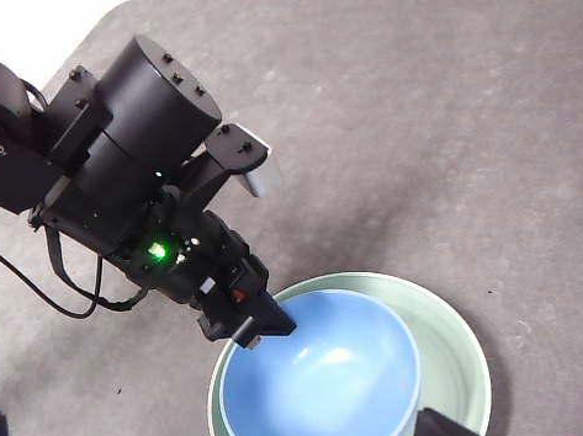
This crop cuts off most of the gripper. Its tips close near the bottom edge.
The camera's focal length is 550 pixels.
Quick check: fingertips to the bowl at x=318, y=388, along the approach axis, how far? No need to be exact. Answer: 25 cm
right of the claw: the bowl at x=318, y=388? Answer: Yes
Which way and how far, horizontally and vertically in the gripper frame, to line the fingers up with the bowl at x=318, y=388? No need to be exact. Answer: Right 8 cm, down 14 cm
